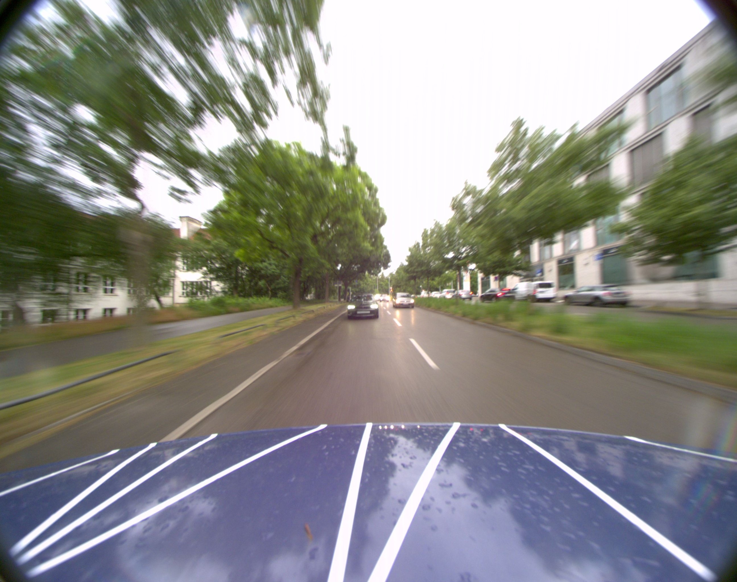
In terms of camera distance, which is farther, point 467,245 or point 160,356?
point 467,245

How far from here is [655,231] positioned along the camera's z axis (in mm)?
12380

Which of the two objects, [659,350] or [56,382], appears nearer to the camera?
[56,382]

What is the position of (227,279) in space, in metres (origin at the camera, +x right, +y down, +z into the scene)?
(-16.85, -1.73, 30.65)

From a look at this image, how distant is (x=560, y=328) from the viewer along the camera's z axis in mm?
6843

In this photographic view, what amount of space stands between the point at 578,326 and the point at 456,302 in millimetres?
10249

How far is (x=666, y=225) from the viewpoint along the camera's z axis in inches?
477

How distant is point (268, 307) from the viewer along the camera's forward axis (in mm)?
22912

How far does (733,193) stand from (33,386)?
77.4 ft

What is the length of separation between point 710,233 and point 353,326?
1716 cm

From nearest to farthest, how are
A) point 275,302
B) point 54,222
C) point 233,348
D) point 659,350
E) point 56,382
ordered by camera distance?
point 56,382, point 659,350, point 233,348, point 54,222, point 275,302

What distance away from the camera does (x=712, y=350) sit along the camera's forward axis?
4642 millimetres

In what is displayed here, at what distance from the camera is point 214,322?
12680 millimetres

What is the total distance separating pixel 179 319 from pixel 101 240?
4.43 meters

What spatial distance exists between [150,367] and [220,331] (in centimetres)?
597

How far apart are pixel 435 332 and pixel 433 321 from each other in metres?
3.06

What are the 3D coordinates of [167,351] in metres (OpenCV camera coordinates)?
(-5.08, 1.44, 6.50)

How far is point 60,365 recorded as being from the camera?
5.85 m

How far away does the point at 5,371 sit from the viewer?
5362mm

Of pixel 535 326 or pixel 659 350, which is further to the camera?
pixel 535 326

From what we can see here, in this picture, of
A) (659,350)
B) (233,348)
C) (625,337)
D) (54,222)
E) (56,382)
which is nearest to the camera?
(56,382)

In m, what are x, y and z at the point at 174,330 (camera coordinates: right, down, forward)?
(-7.99, 1.47, 10.56)

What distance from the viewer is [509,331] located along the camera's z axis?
344 inches
